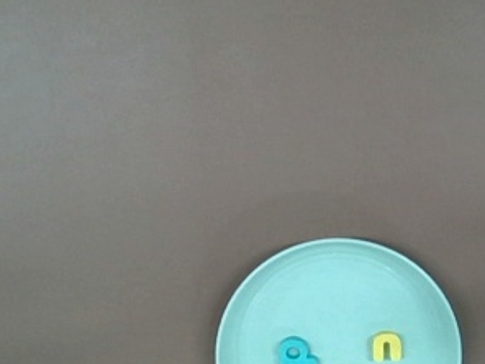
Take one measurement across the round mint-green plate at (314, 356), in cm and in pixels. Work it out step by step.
Actual span ≈ 19.8 cm
Endpoints: (217, 356), (461, 356)
Span in pixels = 461 - 217 = 244 px
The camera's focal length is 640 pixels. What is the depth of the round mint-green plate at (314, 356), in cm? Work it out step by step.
Distance = focal length × actual span / span in pixels = 640 × 19.8 / 244 = 51.9 cm
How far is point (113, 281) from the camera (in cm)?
53.2
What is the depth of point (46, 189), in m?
0.525
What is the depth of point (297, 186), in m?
0.521
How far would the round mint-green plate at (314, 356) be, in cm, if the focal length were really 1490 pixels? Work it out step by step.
Distance = focal length × actual span / span in pixels = 1490 × 19.8 / 244 = 120.9 cm
